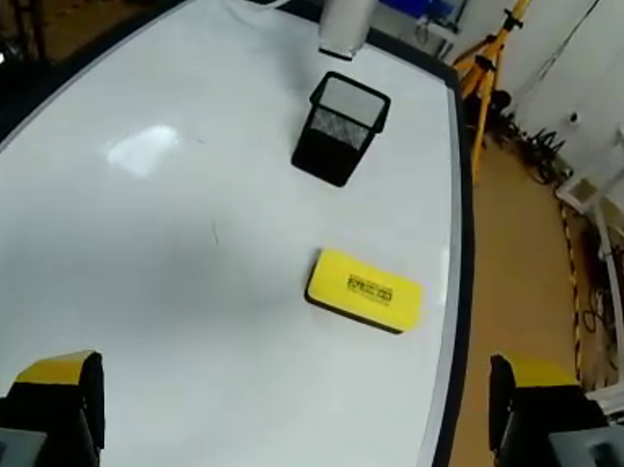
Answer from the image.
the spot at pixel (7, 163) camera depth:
28.2 centimeters
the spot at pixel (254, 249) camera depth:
33.1 centimeters
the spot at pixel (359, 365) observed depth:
30.1 centimeters
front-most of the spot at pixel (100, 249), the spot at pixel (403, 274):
The spot at pixel (100, 249)
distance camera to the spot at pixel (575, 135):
215.8 centimeters
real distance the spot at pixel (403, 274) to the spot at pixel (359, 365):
11.5 centimeters
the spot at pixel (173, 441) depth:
22.1 centimeters
